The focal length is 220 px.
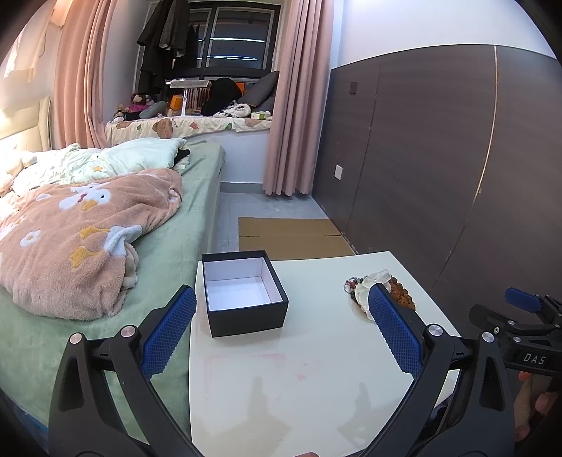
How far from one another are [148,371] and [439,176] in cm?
92.8

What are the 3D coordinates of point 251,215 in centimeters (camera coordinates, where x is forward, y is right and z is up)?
(155.6, -21.6, 7.5)

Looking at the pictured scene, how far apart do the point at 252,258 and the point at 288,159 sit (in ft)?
4.79

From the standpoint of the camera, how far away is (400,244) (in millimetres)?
895

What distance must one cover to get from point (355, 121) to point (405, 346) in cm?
143.4

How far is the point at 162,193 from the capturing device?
0.56 metres

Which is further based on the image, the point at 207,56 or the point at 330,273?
the point at 207,56

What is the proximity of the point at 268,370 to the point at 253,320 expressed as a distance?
71mm

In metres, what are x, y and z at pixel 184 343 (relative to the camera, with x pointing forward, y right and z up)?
(0.246, -0.135, -0.163)

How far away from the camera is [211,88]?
1.67 m

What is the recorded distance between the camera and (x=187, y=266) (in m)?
0.39

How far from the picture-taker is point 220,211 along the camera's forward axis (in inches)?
61.37

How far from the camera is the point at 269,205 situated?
1744mm

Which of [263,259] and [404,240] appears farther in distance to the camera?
[404,240]

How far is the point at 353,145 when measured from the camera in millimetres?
1274

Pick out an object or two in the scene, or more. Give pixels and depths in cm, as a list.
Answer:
- bed (169, 246): 42.4 cm

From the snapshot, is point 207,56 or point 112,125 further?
point 207,56

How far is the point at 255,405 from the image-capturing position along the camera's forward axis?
0.599 ft
